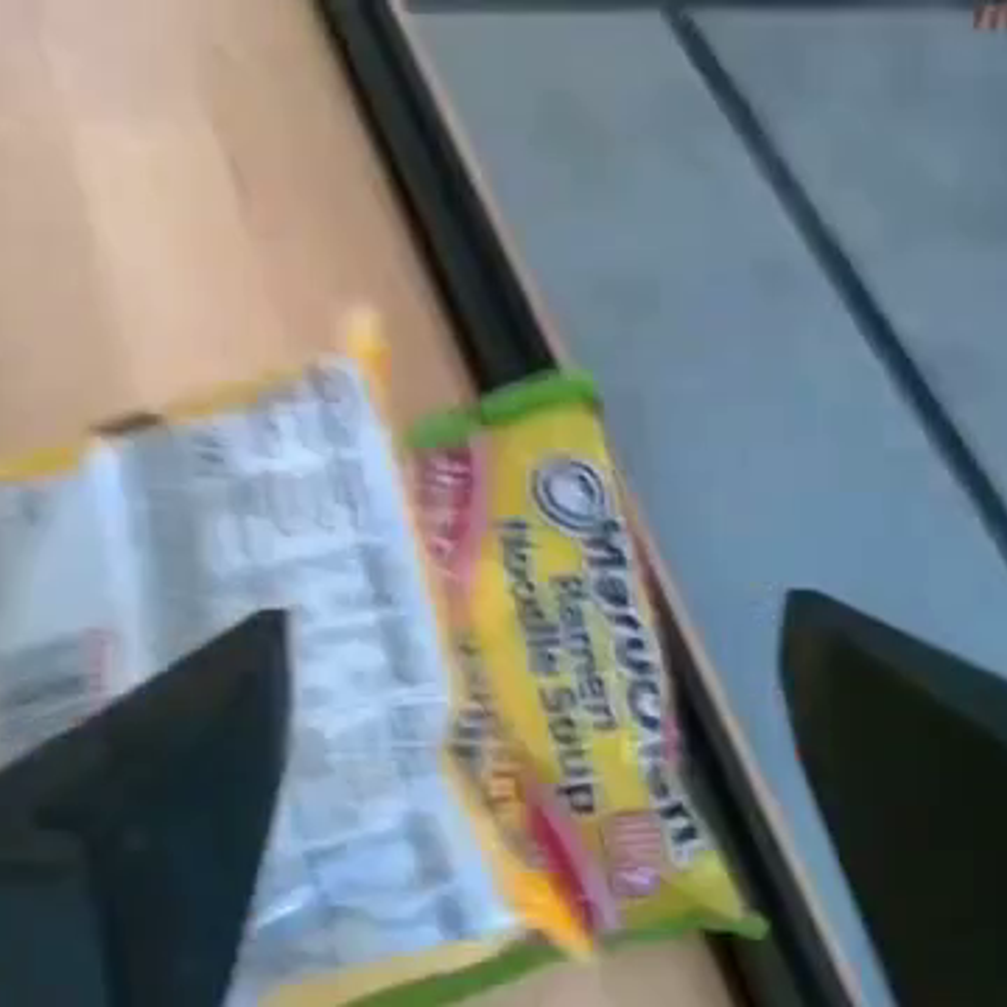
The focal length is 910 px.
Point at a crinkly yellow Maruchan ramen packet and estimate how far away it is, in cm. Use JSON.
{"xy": [521, 504], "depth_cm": 21.8}
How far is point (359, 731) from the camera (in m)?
0.157
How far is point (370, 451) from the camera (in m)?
0.183
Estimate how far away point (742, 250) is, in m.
1.611
